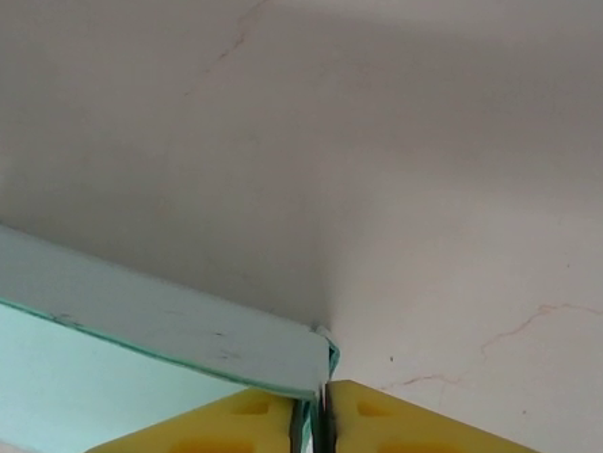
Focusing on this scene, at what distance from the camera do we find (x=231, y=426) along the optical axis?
0.073m

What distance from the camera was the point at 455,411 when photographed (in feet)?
0.698

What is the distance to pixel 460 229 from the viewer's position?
0.695ft

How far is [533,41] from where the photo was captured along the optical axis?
0.208 meters

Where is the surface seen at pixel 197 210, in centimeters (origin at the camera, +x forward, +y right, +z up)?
(22.0, -4.3, 0.7)

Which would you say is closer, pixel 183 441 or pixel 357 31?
pixel 183 441

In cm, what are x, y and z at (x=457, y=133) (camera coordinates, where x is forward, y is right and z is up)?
(21.1, 6.2, 3.7)

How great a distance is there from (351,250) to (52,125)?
0.449 ft

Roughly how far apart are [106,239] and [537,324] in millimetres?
179

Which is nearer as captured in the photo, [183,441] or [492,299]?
[183,441]

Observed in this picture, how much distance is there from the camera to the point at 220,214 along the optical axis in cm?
22.0

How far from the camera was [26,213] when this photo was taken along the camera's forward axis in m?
0.227

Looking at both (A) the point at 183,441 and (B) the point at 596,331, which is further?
(B) the point at 596,331

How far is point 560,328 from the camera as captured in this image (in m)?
0.209

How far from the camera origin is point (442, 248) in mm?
212

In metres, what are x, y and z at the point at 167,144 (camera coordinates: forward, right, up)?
(0.221, -0.056, 0.034)

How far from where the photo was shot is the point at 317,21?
215 mm

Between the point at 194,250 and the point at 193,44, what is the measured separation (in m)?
0.086

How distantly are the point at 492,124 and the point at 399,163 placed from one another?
40 millimetres

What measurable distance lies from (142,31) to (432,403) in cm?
19.4
